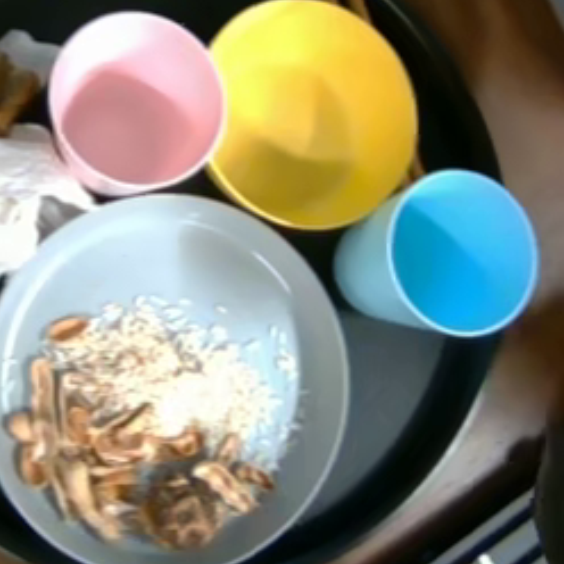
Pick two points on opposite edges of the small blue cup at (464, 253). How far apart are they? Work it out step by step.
Physical size ≈ 9.1 cm
Edges: (348, 228), (537, 270)
Size in pixels = √((537 − 348)² + (270 − 228)²) = 194 px
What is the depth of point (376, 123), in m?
0.405
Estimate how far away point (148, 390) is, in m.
0.370
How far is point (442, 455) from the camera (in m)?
0.397
